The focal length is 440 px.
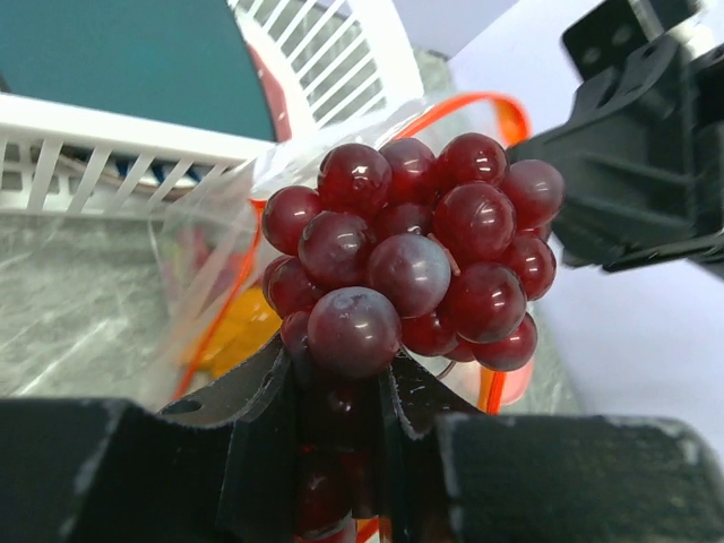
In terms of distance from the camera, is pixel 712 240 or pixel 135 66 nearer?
pixel 712 240

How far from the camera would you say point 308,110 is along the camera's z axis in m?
0.49

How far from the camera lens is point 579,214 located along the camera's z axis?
0.17 metres

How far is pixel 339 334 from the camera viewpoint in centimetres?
9.4

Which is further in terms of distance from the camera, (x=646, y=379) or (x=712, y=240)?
(x=646, y=379)

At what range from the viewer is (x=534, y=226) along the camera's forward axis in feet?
0.43

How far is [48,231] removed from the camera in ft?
1.03

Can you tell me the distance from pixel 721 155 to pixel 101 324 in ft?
1.21

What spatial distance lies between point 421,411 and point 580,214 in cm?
13.0

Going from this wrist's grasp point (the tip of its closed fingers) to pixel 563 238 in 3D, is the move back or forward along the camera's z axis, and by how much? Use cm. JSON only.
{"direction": "forward", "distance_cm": 4.1}

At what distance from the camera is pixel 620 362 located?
716 millimetres

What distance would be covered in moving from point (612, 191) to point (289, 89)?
1.322ft

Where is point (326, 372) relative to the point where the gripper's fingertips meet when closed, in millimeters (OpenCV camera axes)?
(-2, 5, -47)

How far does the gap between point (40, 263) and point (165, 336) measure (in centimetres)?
9.8

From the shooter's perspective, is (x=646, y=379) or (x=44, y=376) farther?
(x=646, y=379)

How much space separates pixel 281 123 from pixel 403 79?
0.12 metres

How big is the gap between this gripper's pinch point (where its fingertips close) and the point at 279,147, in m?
0.15

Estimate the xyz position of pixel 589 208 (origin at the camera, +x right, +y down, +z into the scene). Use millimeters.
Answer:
(86, -25, 166)

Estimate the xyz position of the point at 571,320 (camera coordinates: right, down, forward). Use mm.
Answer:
(365, 80, 762)

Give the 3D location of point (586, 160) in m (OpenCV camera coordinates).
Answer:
(0.087, -0.044, 0.169)

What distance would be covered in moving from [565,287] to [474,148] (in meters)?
0.71

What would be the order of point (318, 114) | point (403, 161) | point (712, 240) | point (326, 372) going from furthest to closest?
1. point (318, 114)
2. point (712, 240)
3. point (403, 161)
4. point (326, 372)

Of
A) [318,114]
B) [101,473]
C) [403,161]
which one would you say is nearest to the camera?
[101,473]

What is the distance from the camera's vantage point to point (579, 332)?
2.473ft

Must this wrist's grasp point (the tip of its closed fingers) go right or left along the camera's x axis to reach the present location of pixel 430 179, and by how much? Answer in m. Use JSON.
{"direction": "right", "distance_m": 0.027}

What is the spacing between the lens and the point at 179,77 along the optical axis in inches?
12.82

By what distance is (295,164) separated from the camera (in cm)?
26.0
